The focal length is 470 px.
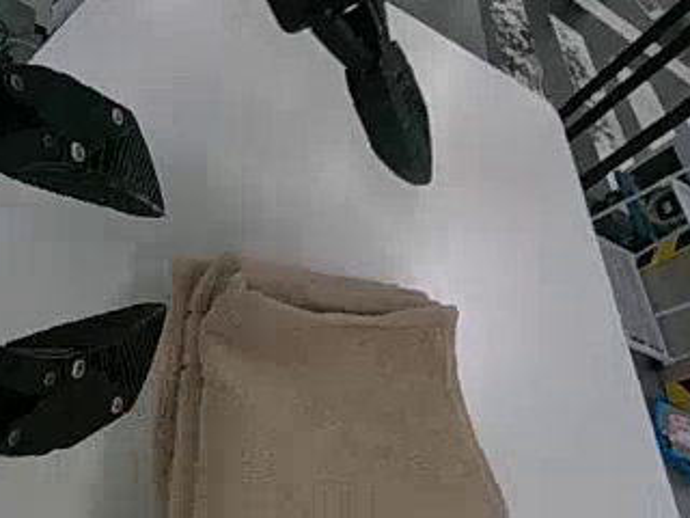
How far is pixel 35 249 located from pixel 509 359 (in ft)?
1.205

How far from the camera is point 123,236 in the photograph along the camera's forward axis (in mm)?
295

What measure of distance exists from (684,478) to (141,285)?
218.1 centimetres

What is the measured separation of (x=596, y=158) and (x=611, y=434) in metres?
2.904

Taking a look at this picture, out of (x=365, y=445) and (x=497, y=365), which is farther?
(x=497, y=365)

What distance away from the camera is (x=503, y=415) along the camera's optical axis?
37.7 cm

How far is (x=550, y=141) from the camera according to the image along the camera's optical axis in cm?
66.7

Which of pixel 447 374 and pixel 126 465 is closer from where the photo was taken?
pixel 126 465

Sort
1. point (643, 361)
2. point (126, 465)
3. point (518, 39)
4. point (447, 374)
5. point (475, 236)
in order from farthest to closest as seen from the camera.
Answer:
point (518, 39) → point (643, 361) → point (475, 236) → point (447, 374) → point (126, 465)

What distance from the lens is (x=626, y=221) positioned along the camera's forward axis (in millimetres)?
2474

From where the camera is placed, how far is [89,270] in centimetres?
27.3

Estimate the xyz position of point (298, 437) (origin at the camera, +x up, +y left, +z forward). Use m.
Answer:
(-0.104, 0.027, 0.272)

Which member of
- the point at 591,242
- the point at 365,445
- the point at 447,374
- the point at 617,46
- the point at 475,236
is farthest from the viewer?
the point at 617,46

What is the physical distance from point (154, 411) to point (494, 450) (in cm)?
24.7

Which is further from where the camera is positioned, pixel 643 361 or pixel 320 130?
pixel 643 361

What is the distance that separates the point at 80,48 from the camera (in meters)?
0.350

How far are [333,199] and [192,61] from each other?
17.4cm

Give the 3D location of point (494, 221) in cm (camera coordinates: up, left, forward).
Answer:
(4.1, -15.9, 50.6)

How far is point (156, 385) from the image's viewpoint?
0.259 m

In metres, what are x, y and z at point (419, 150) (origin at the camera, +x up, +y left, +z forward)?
(0.072, -0.049, 0.312)

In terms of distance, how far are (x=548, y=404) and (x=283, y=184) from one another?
293 mm

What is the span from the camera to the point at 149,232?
12.02 inches

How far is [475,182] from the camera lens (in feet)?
1.722
